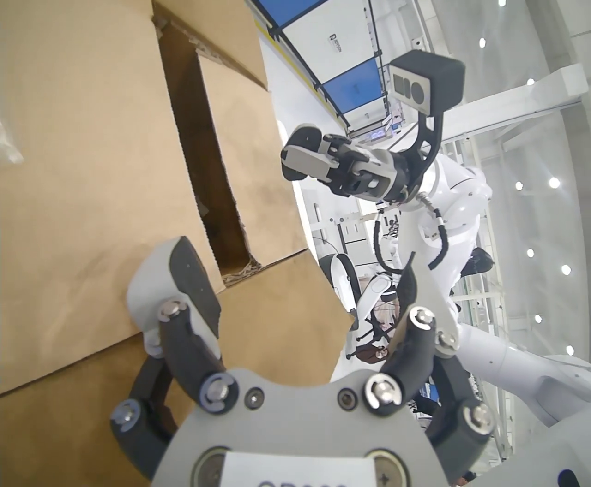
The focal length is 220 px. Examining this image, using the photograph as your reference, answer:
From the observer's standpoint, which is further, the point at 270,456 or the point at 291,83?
the point at 291,83

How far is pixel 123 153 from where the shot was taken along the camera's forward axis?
0.12m

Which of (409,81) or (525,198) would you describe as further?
(525,198)

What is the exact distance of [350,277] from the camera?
216.2 centimetres

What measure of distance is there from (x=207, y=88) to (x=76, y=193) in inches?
6.76

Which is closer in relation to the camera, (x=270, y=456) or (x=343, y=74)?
(x=270, y=456)

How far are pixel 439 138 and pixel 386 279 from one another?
1.86 m

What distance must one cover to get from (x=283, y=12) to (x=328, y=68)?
4.150 ft

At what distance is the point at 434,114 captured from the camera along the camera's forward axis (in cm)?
18.4

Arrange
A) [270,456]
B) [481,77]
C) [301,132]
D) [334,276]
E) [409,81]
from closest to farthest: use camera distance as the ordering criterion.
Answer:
[270,456] → [409,81] → [301,132] → [334,276] → [481,77]

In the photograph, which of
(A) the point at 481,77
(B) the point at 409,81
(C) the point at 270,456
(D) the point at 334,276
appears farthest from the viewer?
(A) the point at 481,77

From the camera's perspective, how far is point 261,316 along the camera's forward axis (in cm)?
19.1

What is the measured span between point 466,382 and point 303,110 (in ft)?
11.52

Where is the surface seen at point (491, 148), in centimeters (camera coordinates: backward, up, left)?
(-489.6, 224.6, -444.6)

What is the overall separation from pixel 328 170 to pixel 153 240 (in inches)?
6.63

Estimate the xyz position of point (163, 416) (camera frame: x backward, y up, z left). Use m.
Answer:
(-0.072, -0.059, 0.047)

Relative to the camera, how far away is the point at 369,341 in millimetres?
2648

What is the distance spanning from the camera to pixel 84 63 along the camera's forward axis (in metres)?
0.10

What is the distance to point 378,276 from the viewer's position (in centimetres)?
195.7

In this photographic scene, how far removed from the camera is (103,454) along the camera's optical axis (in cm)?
8.2

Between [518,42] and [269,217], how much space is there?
6.11m

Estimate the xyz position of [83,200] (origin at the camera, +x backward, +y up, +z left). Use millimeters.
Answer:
(-98, 20, 103)

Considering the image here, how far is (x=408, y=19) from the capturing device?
395.6cm
